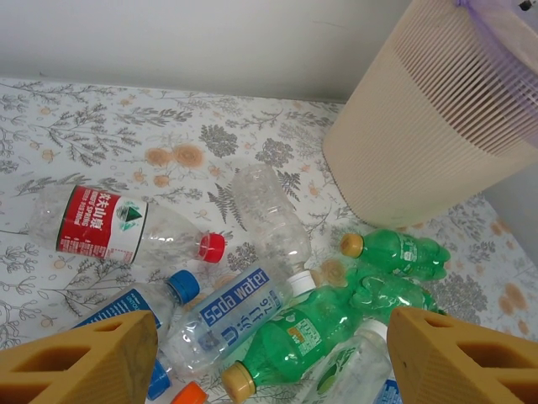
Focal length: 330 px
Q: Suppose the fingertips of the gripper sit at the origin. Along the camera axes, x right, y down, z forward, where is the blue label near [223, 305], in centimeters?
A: (-4.0, 5.8, 20.6)
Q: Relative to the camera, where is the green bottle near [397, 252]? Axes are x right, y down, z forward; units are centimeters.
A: (17.0, 6.6, 42.7)
